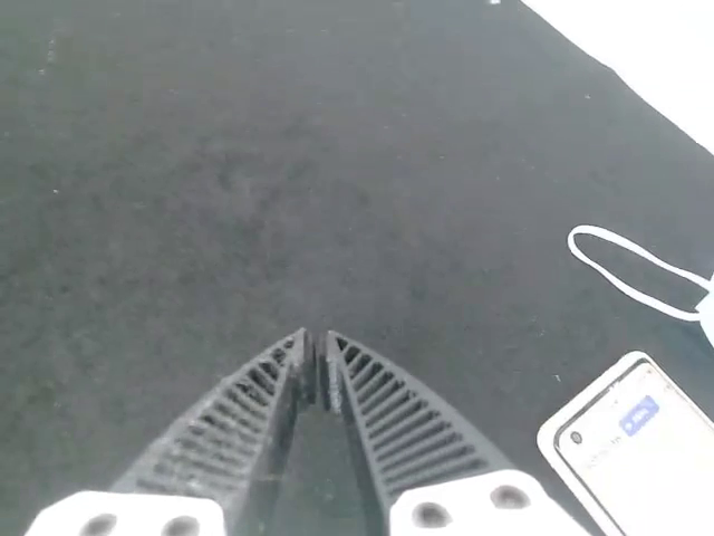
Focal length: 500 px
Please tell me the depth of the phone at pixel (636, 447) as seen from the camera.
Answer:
0.202 meters
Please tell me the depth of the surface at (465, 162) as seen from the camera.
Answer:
0.272 meters
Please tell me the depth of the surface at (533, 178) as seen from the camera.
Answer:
0.276 meters
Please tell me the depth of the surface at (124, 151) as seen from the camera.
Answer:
0.233 meters
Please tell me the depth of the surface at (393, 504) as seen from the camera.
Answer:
0.081 meters
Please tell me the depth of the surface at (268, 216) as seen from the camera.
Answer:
0.229 meters
